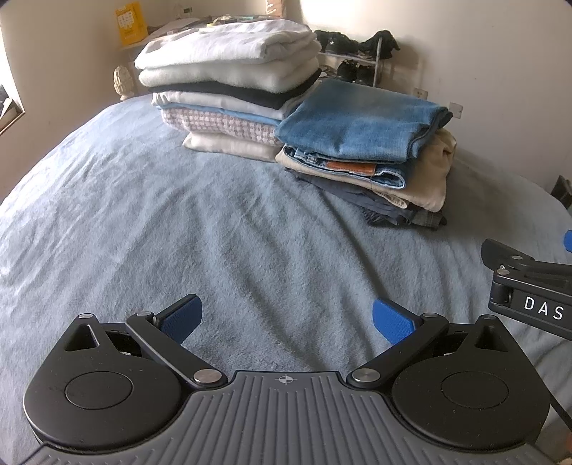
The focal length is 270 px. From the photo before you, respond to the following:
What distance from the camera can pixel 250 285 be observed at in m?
0.325

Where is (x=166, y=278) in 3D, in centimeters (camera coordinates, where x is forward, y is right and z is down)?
(32.8, -16.1, 5.8)

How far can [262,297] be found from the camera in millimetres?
317

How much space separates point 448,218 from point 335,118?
0.245 metres

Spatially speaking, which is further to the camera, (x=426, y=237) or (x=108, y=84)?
(x=108, y=84)

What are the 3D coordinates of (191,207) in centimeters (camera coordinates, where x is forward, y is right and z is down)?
(40.5, -15.1, -4.3)

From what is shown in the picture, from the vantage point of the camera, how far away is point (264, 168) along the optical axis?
0.458 m

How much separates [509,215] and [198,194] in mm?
577

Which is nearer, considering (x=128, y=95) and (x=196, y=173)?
(x=196, y=173)

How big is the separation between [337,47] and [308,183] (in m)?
0.986

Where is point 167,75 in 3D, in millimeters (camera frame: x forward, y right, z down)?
(378, -212, -283)

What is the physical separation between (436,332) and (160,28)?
1859 mm

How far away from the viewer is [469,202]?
0.401m

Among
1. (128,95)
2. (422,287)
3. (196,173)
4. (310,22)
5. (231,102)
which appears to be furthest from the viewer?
(310,22)

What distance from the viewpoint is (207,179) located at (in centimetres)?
44.7

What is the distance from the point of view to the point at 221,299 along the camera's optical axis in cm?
31.3

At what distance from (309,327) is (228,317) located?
0.315ft

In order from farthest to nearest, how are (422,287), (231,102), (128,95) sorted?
(128,95) > (231,102) > (422,287)

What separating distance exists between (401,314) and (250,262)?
25.7cm

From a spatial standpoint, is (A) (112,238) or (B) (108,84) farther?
(B) (108,84)

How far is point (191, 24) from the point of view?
1088 millimetres

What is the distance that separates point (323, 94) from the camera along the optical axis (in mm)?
391

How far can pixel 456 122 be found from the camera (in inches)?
42.49
